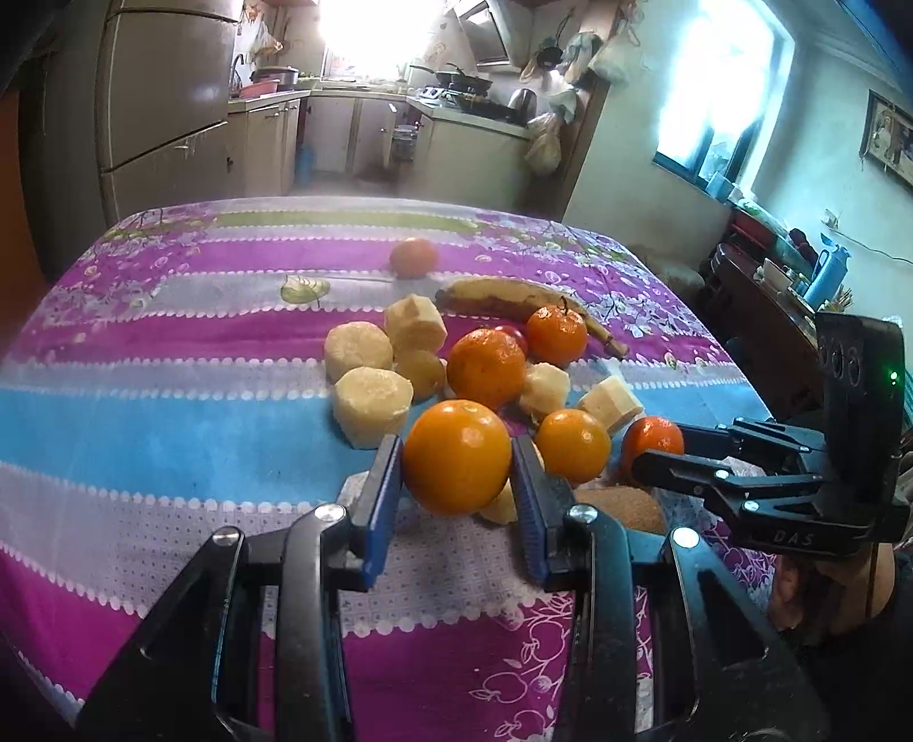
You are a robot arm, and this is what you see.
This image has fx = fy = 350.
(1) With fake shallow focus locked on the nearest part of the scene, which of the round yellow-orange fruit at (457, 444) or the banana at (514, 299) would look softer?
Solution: The banana
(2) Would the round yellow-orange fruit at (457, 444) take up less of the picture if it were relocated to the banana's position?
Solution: Yes
